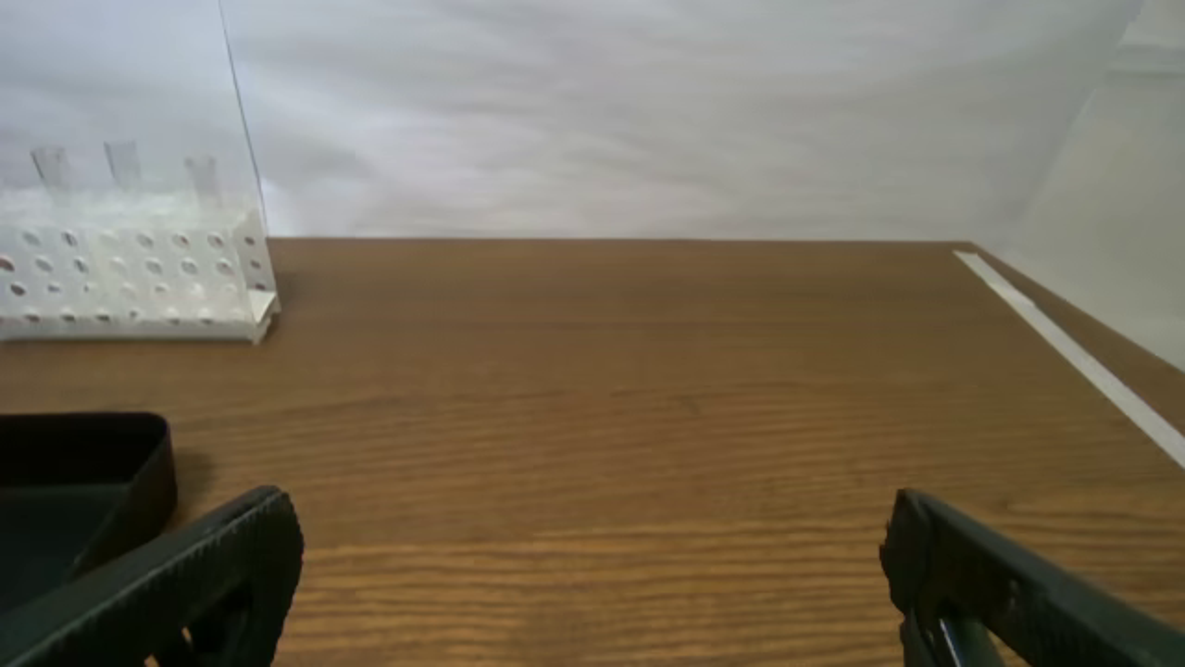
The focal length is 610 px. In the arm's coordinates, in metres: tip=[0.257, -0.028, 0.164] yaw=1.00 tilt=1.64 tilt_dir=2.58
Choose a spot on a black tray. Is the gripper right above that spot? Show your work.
Black tray: at (87, 480)
Where the gripper would land: below the picture
Offset right in the picture ~ -0.261 m
Offset up in the picture ~ 0.140 m
Picture right, in the arm's axes = (cos(yaw), sin(yaw)) = (cos(1.00), sin(1.00)) = (0.540, 0.841)
Picture up, in the arm's axes = (-sin(yaw), cos(yaw)) = (-0.841, 0.540)
Move = offset right * picture right + offset up * picture up = -0.261 * (0.540, 0.841) + 0.140 * (-0.841, 0.540) = (-0.259, -0.144) m
New position = tip + move = (0.257, -0.028) + (-0.259, -0.144) = (-0.002, -0.172) m
Length of the move = sqrt((-0.259)**2 + (-0.144)**2) = 0.296 m
Lined up (within 0.02 m)? 0.296 >= 0.02, so no
